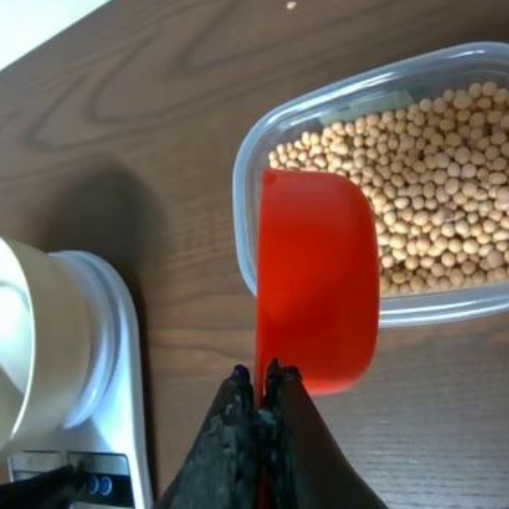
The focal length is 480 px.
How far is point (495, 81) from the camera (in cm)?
21.3
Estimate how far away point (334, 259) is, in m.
0.10
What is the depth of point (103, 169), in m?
0.43
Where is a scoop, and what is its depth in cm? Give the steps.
Position in the image: (318, 256)
Opposite edges: (259, 283), (378, 287)
Size in pixels = √((378 − 259)² + (287 − 283)²) = 119 px
True size ≈ 2.7 cm
Depth = focal length × true size ÷ size in pixels = 480 × 2.7 ÷ 119 = 10.9 cm
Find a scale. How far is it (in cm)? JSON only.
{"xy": [99, 440], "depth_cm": 35.7}
